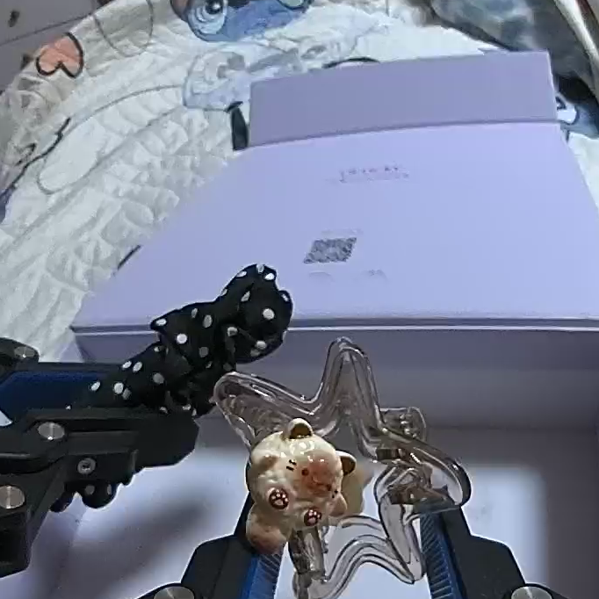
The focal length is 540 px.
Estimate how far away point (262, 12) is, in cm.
56.3
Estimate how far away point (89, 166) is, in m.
0.392
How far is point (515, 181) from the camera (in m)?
0.246
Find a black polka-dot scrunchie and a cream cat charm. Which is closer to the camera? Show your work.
Black polka-dot scrunchie: at (205, 342), depth ≈ 14.7 cm
Cream cat charm: at (302, 484), depth ≈ 9.0 cm
Depths: 9.0 < 14.7
Answer: cream cat charm
